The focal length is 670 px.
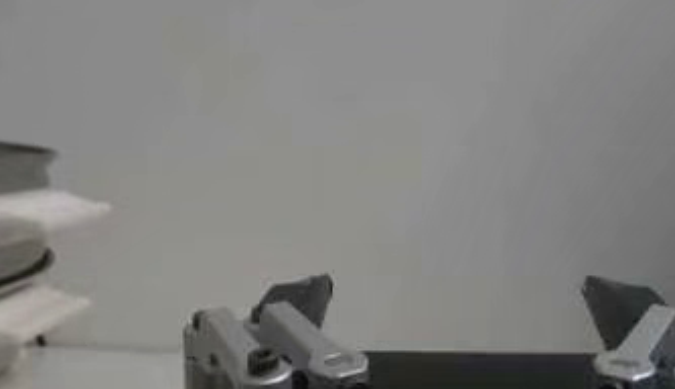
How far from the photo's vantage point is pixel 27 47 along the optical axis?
2.390ft

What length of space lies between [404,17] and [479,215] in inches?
9.12

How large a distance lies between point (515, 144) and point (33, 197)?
1.574 ft

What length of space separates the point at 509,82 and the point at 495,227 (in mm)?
161

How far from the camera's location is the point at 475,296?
2.405 feet

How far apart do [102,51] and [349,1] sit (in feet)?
0.87

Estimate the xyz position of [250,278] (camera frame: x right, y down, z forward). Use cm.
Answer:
(-9.0, 8.9, 74.4)

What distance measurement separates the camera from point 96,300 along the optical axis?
755 mm

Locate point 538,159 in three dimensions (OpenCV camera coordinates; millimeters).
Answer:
(222, -39, 711)

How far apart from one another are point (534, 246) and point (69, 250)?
0.50 metres

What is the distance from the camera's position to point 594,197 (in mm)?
713

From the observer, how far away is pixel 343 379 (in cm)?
14.7

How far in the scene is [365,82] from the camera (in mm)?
712

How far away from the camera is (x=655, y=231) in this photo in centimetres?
71.5

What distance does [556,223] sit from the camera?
719mm

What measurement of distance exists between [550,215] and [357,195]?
0.703 feet

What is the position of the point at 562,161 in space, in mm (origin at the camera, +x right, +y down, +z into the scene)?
(250, -36, 710)

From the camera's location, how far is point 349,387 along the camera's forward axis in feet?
0.48
